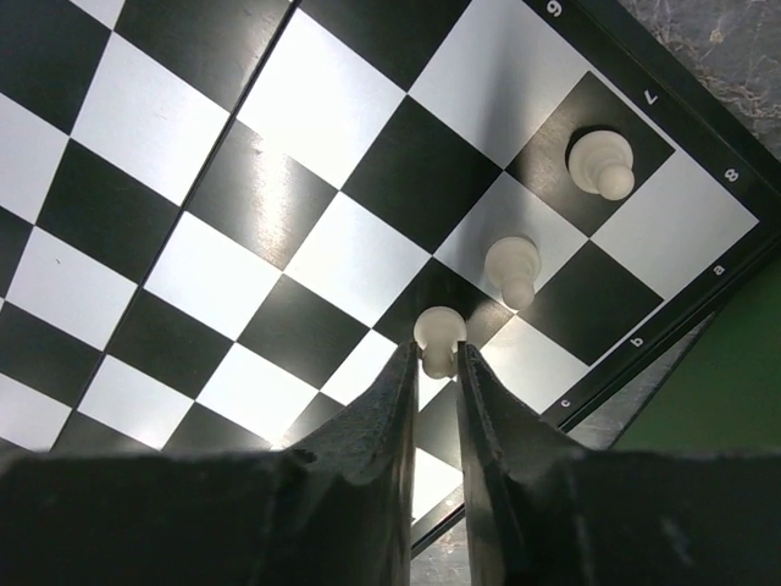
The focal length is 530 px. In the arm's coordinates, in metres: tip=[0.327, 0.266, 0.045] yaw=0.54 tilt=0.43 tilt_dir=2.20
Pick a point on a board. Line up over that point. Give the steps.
Board: pixel (236, 173)
Going straight down, the gripper lands at: (437, 356)
Error right in the image: about -0.054 m
Error up in the image: about 0.050 m
Image right, in the arm's axes = (cos(yaw), sin(yaw)) = (cos(0.54), sin(0.54)) = (0.858, 0.514)
Image up, in the arm's axes = (-sin(yaw), cos(yaw)) = (-0.514, 0.858)
Move = error right * image right + error up * image up = -0.054 * (0.858, 0.514) + 0.050 * (-0.514, 0.858) = (-0.072, 0.015) m
New position = tip + move = (0.327, 0.266) + (-0.072, 0.015) = (0.255, 0.281) m
Distance to move = sqrt((-0.072)^2 + 0.015^2) = 0.074 m
Already lined up (within 0.02 m)? 0.074 >= 0.02, so no
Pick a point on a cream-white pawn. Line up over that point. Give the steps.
Cream-white pawn: pixel (441, 330)
Going straight down, the gripper lands at: (437, 356)
Error right in the image: about 0.000 m
Error up in the image: about 0.004 m
Image right, in the arm's axes = (cos(yaw), sin(yaw)) = (cos(0.54), sin(0.54)) = (0.858, 0.514)
Image up, in the arm's axes = (-sin(yaw), cos(yaw)) = (-0.514, 0.858)
Move = error right * image right + error up * image up = 0.000 * (0.858, 0.514) + 0.004 * (-0.514, 0.858) = (-0.002, 0.003) m
New position = tip + move = (0.327, 0.266) + (-0.002, 0.003) = (0.325, 0.269) m
Distance to move = sqrt((-0.002)^2 + 0.003^2) = 0.004 m
Already lined up (within 0.02 m)? 0.004 < 0.02, so yes
